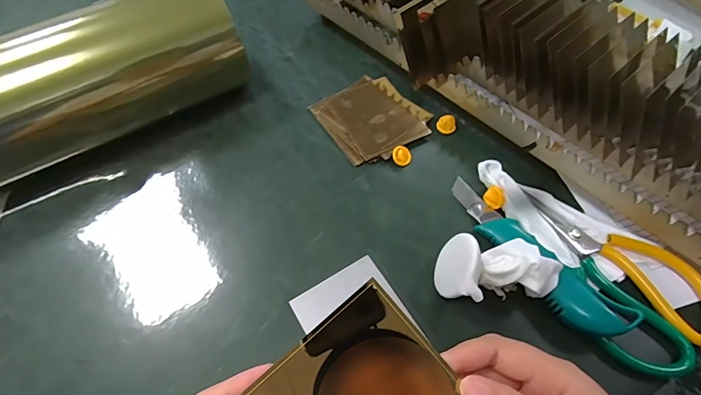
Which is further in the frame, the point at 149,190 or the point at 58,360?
the point at 149,190

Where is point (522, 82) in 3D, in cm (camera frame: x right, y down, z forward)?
(16.6, -11.1, 36.7)

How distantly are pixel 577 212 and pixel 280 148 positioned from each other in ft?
0.971

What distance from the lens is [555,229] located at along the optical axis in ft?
1.114

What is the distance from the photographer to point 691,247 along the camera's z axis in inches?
12.02

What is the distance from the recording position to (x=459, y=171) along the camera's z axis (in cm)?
38.8

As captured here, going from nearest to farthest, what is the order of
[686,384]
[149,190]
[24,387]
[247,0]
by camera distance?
1. [24,387]
2. [149,190]
3. [247,0]
4. [686,384]

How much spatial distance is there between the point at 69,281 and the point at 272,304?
0.177 meters

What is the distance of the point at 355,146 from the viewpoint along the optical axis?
15.76 inches

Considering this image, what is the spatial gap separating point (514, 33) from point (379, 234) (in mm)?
218

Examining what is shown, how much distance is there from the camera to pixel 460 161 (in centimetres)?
39.8

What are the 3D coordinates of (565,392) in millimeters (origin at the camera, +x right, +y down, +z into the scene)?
(116, 105, 205)

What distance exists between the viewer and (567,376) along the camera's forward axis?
0.209 metres

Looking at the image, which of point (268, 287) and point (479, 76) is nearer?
point (268, 287)

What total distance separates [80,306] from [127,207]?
0.095 m

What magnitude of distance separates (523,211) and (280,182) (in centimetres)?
23.1

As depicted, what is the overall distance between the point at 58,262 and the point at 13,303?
0.043m

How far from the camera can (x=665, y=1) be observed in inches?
19.74

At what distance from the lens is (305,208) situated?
366 mm

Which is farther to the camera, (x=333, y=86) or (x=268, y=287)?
(x=333, y=86)

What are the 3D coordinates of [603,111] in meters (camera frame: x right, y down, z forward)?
(0.211, -0.071, 0.318)

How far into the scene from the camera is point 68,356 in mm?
295

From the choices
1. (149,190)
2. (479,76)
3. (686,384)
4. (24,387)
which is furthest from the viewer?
(686,384)
